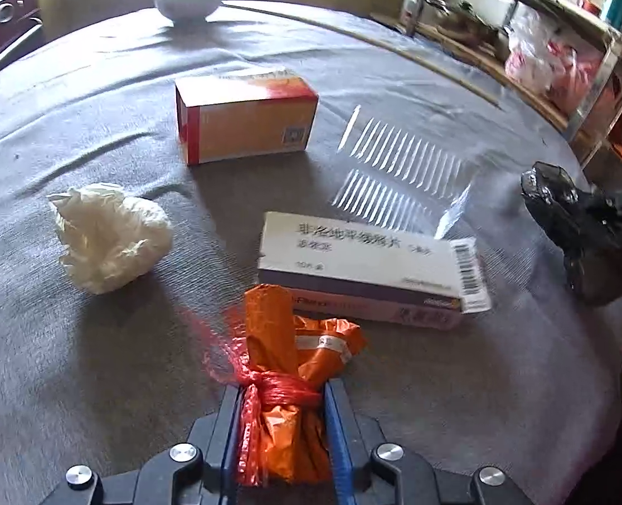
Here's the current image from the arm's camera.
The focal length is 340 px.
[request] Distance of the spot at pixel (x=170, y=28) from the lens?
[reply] 40.1 cm
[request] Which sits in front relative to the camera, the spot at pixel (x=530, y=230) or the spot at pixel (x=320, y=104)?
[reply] the spot at pixel (x=530, y=230)
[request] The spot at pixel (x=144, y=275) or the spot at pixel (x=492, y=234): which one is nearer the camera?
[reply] the spot at pixel (x=144, y=275)
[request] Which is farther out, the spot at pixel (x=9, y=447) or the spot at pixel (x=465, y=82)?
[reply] the spot at pixel (x=465, y=82)
